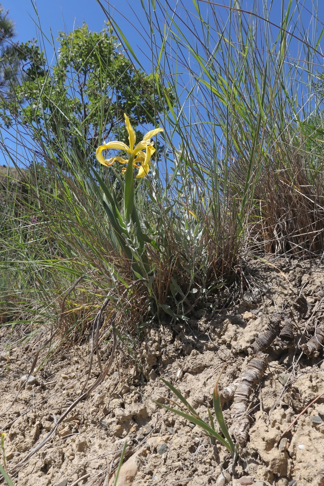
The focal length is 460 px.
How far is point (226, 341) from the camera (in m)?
0.541
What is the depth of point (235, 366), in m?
0.510
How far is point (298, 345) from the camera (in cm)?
49.2
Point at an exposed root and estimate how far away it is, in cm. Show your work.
Position in the image: (245, 397)
Edge pixels: (235, 438), (260, 353)
Size in the image = sqrt((260 - 235)^2 + (438 - 353)^2) = 89 px
True size ≈ 9.1 cm
Depth = focal length * true size / size in the image = 460 * 9.1 / 89 = 47.0 cm
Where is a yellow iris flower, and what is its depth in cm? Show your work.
Position in the image: (131, 150)
Edge pixels: (96, 156), (153, 147)
Size in the image = sqrt((153 - 96)^2 + (156 - 147)^2) = 58 px
True size ≈ 7.2 cm
Depth = focal length * true size / size in the image = 460 * 7.2 / 58 = 57.1 cm
